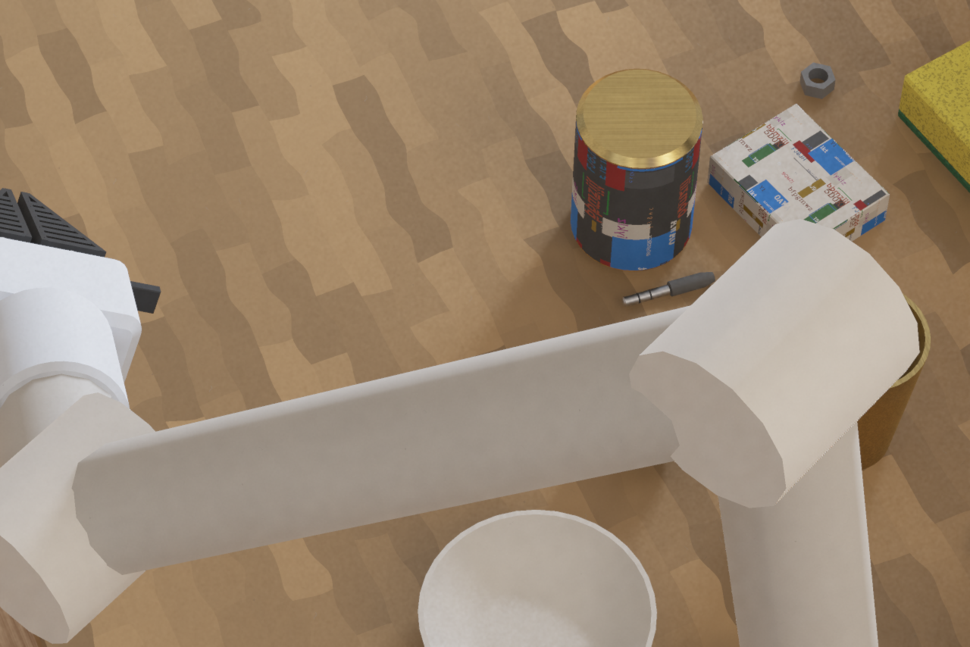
Prompt: 0.04m wide hole, the can pass or not
True or false?
Response: False.

Prompt: What's the distance to the plug from the camera position in m? Just the number.
Response: 2.00

Prompt: Could you estimate how far the box at [796, 178] is from the camera in m? Just the number.
Response: 2.02

Prompt: The can — real length in m? Just the number.
Response: 0.13

